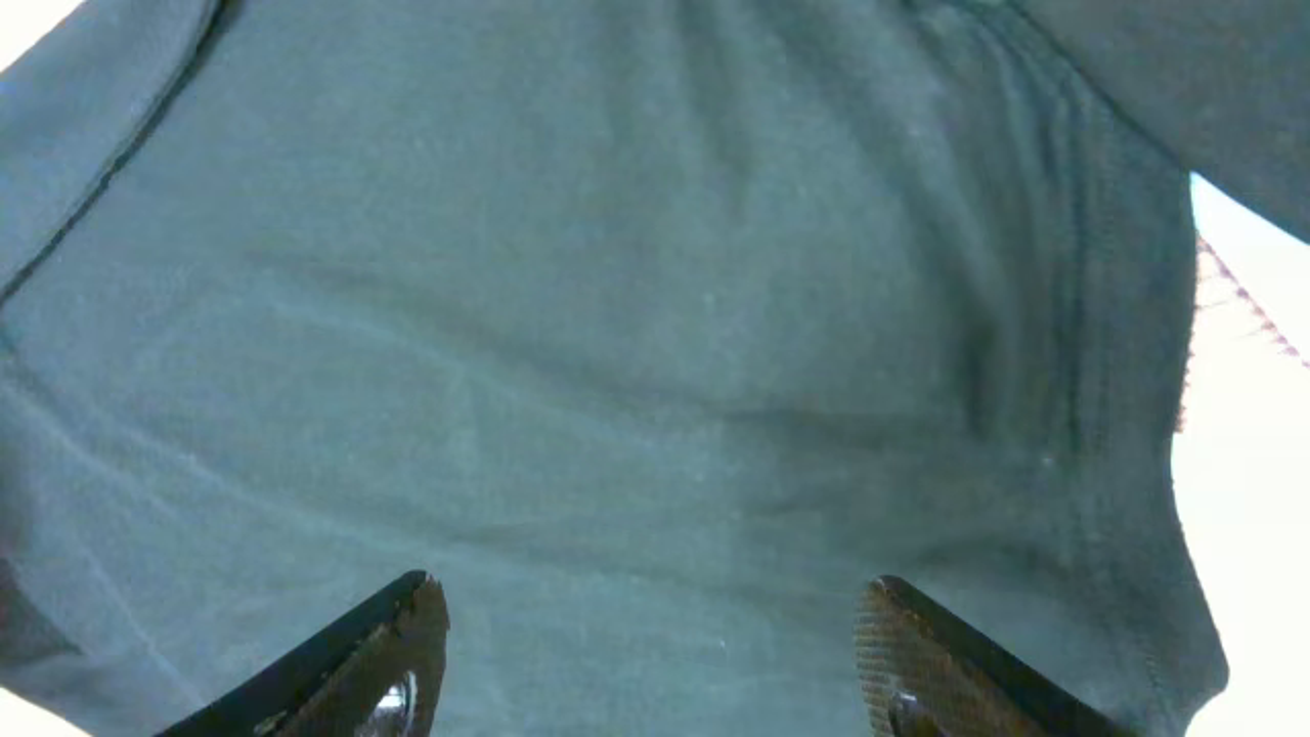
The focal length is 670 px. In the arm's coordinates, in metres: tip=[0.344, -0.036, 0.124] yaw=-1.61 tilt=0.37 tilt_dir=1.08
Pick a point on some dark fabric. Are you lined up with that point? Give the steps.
Dark fabric: at (639, 310)
Where the gripper would land: (785, 370)
Gap right in the image ≈ -0.051 m
Gap up in the image ≈ 0.016 m
Image right, in the arm's axes = (cos(yaw), sin(yaw)) = (cos(-1.61), sin(-1.61)) = (-0.039, -0.999)
Image up, in the arm's axes = (-sin(yaw), cos(yaw)) = (0.999, -0.039)
Move = gap right × image right + gap up × image up = -0.051 × (-0.039, -0.999) + 0.016 × (0.999, -0.039) = (0.018, 0.050) m
New position = tip + move = (0.344, -0.036) + (0.018, 0.050) = (0.362, 0.014) m
Length of the move = √(0.018² + 0.050²) = 0.053 m
Lined up (within 0.02 m)? 0.053 ≥ 0.02, so no
